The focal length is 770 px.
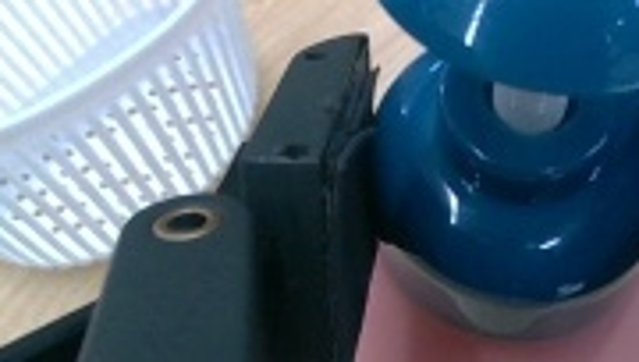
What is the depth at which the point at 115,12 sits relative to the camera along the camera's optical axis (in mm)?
335

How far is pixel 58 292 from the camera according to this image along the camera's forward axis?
1.019 ft

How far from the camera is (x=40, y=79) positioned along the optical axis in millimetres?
335

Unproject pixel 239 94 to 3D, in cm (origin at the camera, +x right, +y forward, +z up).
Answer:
(-2.8, 29.4, 3.3)

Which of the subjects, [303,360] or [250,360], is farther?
[303,360]

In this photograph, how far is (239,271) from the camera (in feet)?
0.234

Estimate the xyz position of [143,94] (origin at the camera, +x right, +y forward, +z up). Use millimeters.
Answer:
(-51, 244, 27)

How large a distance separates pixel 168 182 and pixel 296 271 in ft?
0.684

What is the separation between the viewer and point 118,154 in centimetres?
26.0

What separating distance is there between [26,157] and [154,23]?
121 mm

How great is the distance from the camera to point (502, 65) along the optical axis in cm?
6.4

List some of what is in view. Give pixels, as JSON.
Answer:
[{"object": "bottle", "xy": [512, 200]}]

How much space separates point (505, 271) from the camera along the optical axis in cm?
9.0

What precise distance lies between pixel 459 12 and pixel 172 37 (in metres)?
0.183

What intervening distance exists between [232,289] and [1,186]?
0.200 meters

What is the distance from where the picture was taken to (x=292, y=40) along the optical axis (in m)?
0.344
